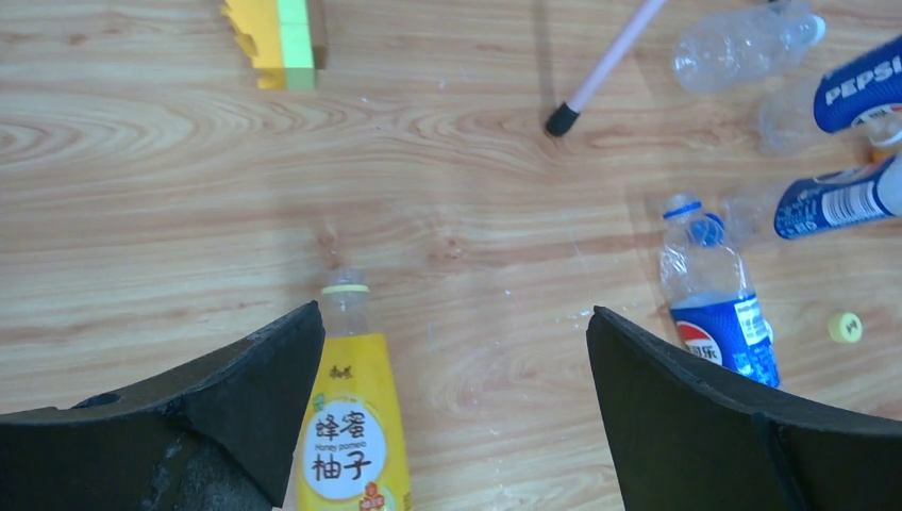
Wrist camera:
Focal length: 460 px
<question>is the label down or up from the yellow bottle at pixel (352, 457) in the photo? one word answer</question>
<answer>up</answer>
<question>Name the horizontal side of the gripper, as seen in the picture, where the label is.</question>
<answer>right</answer>
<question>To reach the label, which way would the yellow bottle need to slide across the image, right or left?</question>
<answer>right</answer>
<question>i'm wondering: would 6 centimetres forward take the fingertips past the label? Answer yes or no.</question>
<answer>No</answer>
